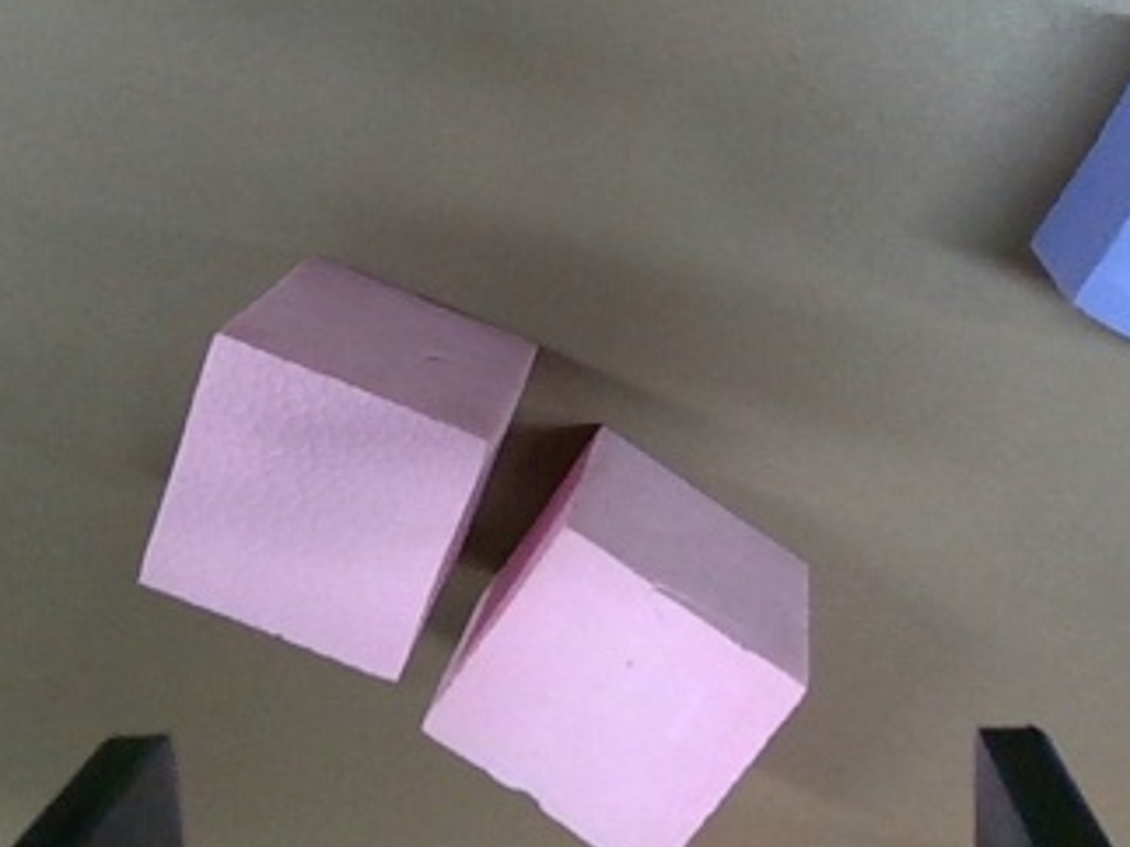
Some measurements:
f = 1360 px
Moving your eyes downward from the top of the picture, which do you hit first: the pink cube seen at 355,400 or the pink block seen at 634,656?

the pink cube

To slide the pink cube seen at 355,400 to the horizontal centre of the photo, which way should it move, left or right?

right

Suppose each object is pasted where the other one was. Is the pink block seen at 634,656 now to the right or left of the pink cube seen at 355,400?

left

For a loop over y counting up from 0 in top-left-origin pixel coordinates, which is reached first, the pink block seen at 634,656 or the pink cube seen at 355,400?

the pink cube

